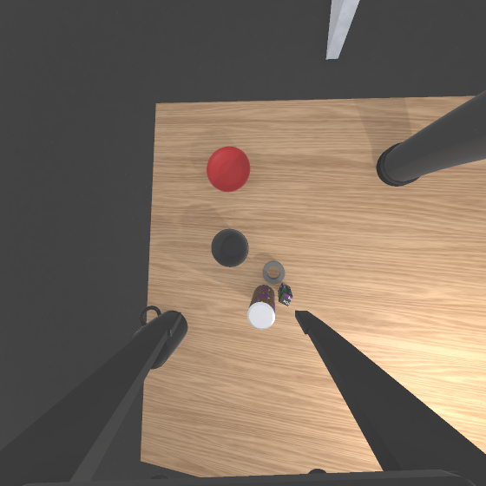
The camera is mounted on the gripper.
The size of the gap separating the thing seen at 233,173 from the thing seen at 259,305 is 24 cm.
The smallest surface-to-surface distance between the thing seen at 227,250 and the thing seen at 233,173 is 9 cm.
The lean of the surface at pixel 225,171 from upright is 90°.
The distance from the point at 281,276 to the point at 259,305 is 13 cm.
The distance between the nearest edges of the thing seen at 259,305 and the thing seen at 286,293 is 1 cm.
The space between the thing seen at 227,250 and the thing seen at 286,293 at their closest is 11 cm.
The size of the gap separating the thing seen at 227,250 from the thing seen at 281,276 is 5 cm.
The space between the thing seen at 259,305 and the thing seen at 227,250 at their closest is 7 cm.
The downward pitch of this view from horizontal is 81°.
